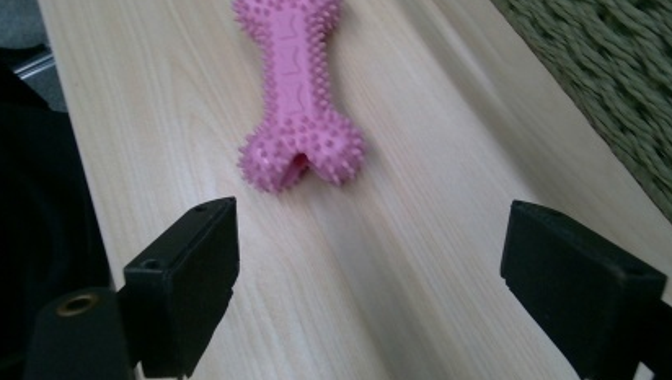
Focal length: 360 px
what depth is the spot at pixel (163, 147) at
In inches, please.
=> 7.7 in.
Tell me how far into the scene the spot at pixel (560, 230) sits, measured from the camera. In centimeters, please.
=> 7.8 cm.
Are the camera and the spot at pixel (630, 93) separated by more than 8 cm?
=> Yes.
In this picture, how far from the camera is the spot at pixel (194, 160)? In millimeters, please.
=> 190 mm.
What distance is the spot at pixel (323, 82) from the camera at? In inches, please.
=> 6.7 in.
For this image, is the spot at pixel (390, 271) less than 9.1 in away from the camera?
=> Yes.
